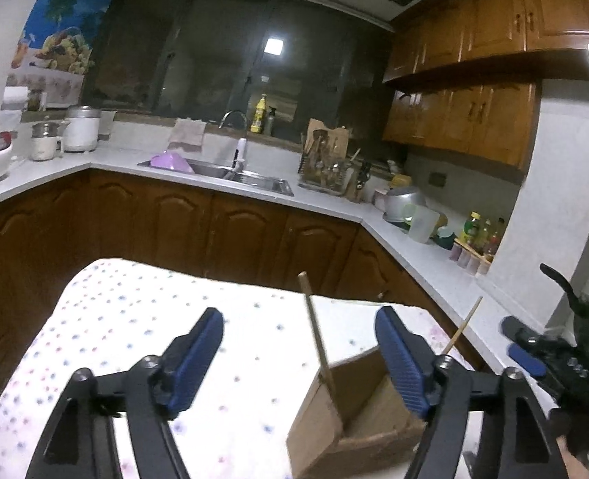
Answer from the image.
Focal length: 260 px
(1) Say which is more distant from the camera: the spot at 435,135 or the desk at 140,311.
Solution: I think the spot at 435,135.
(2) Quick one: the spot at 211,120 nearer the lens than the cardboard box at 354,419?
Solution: No
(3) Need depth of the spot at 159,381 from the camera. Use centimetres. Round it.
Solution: I'd say 7 centimetres.
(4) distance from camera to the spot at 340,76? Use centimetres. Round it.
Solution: 163 centimetres, roughly.
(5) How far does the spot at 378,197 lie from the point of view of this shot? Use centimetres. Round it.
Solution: About 163 centimetres from the camera.
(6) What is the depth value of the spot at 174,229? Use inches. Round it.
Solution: Estimated at 46 inches.
